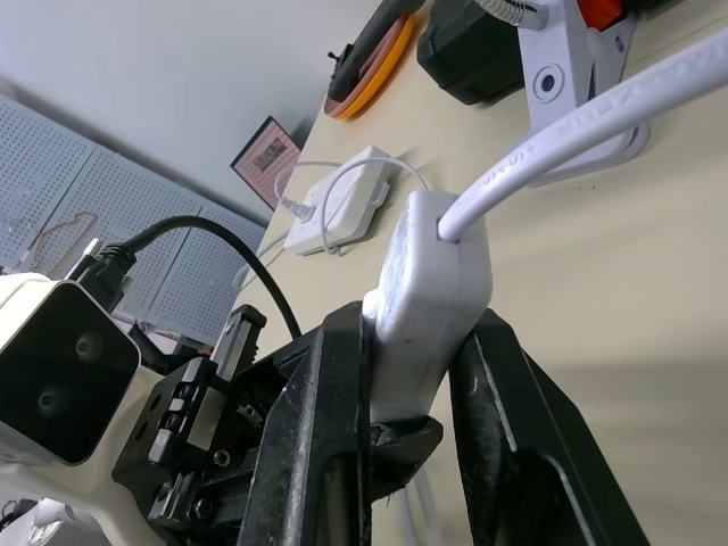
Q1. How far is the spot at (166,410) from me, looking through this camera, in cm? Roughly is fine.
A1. Its depth is about 13 cm.

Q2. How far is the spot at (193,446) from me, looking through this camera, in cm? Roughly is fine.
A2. Its depth is about 13 cm.

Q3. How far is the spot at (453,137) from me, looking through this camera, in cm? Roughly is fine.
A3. Its depth is about 35 cm.

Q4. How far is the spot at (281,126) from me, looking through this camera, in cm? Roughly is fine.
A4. Its depth is about 100 cm.

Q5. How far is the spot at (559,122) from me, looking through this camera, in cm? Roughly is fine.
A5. Its depth is about 6 cm.

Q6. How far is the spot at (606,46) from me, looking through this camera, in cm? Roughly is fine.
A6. Its depth is about 22 cm.

